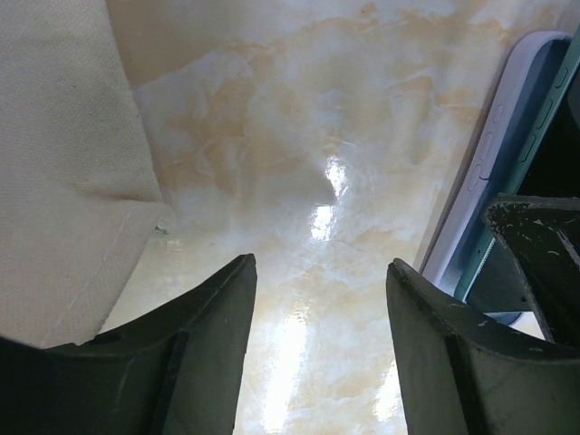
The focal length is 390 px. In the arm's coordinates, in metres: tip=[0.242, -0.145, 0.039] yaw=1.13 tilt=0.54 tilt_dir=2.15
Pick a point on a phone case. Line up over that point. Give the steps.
Phone case: pixel (507, 154)
Spot straight below the gripper: (298, 236)
Offset right in the picture ≈ 0.089 m
Offset up in the picture ≈ 0.034 m
Picture right, in the arm's axes = (cos(yaw), sin(yaw)) = (cos(1.13), sin(1.13)) = (0.427, 0.904)
Picture up, in the arm's axes = (-sin(yaw), cos(yaw)) = (-0.904, 0.427)
Move = offset right · picture right + offset up · picture up = 0.089 · (0.427, 0.904) + 0.034 · (-0.904, 0.427) = (0.007, 0.095) m
Target = tip + move = (0.242, -0.145) + (0.007, 0.095) = (0.249, -0.050) m
Distance to move = √(0.007² + 0.095²) = 0.095 m
Lined up to begin with (within 0.02 m)? 0.095 ≥ 0.02, so no
